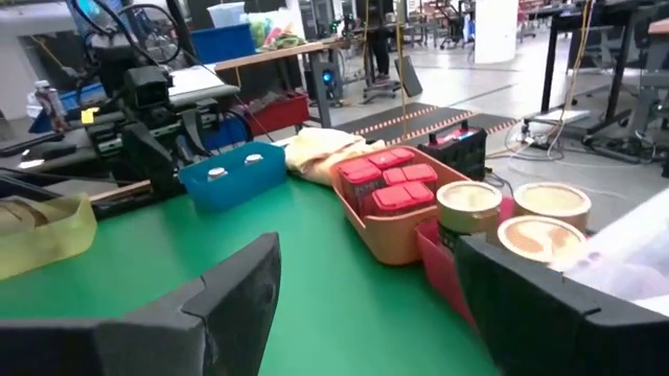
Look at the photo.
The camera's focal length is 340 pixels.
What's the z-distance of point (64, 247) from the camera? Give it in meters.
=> 0.54
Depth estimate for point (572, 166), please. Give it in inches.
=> 91
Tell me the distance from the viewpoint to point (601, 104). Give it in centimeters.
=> 313
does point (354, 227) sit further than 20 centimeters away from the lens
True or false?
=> true
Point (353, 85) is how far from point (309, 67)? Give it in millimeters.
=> 2512
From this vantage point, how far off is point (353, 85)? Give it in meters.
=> 5.13
